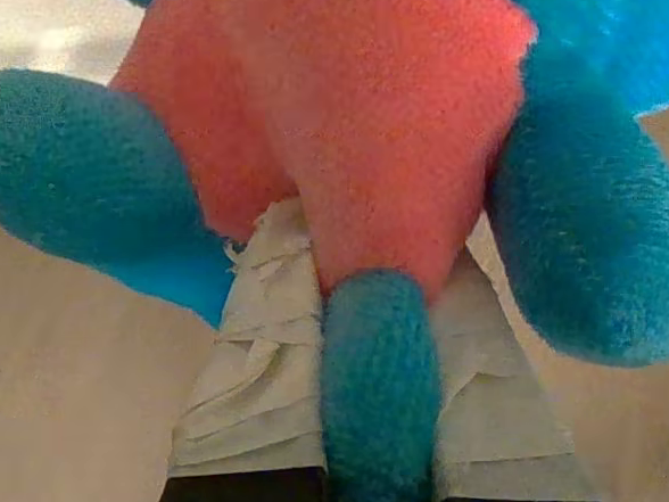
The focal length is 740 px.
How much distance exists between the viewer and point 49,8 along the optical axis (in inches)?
10.81

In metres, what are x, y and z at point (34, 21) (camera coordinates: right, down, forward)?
(-0.114, -0.088, 0.274)

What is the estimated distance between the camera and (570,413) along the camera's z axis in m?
0.46

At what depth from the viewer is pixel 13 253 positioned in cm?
35.2

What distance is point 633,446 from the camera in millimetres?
477

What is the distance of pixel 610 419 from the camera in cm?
46.7

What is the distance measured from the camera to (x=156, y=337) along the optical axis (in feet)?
1.24

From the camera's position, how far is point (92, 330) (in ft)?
1.21

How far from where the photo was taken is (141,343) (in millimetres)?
376
